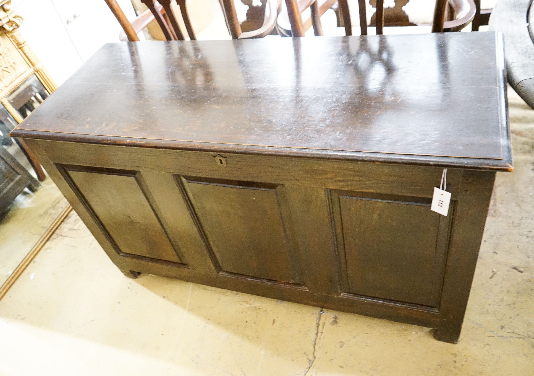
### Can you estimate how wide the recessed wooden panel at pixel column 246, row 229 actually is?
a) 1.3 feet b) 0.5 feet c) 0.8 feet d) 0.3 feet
c

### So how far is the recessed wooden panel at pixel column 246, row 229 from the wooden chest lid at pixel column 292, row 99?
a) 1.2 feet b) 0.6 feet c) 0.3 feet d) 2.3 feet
a

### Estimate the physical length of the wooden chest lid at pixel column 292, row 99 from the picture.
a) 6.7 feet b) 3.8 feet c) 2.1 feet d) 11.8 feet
b

